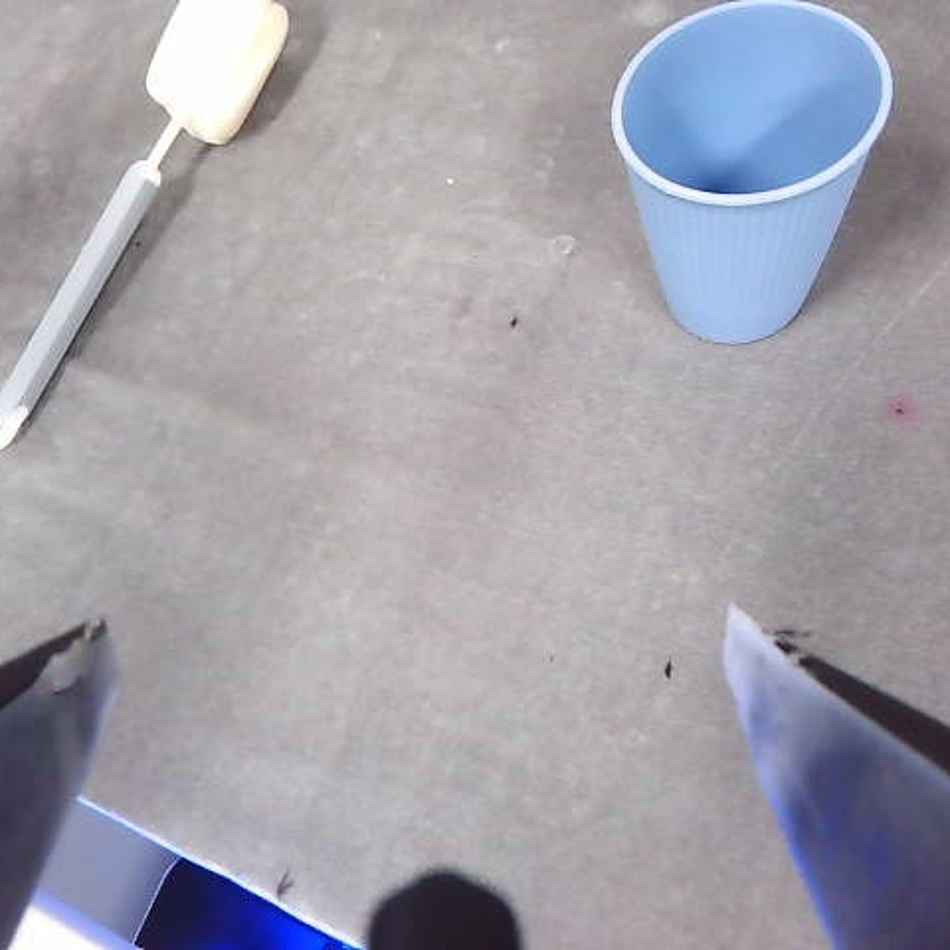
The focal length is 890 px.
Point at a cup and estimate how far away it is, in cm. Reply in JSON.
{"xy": [751, 113], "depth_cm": 33.3}
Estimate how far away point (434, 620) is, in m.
0.357
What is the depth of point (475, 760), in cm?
33.3
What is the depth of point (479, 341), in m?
0.399
